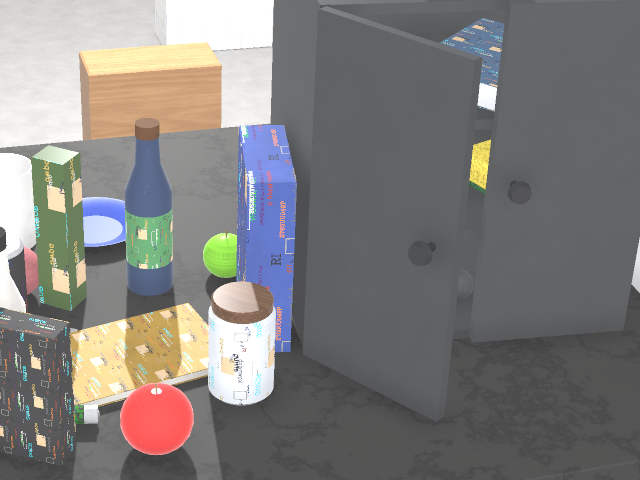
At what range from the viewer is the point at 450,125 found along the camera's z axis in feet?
4.726

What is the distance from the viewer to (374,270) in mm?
1586

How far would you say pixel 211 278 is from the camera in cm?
186.6

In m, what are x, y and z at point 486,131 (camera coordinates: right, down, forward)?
(0.227, -0.148, 1.931)

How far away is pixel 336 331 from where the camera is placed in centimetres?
166.3

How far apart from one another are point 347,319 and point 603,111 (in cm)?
38.0

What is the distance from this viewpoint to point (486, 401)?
165.3 centimetres

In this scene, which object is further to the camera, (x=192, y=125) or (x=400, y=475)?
(x=192, y=125)

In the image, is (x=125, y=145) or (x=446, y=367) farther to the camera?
(x=125, y=145)

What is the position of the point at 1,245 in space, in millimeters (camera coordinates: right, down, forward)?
(-334, 6, 1482)

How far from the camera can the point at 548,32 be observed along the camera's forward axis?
1563mm

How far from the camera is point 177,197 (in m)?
2.059

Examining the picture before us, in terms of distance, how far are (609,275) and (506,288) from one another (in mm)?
133

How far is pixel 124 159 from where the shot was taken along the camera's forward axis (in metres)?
2.158

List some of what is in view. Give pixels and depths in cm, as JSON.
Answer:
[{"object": "bottle", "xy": [148, 216], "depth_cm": 176.5}, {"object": "jar", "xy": [241, 343], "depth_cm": 157.6}]

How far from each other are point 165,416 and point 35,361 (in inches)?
5.90

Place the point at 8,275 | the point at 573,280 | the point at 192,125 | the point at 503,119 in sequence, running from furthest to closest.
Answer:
the point at 192,125 → the point at 573,280 → the point at 503,119 → the point at 8,275

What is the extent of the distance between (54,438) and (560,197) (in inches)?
25.49
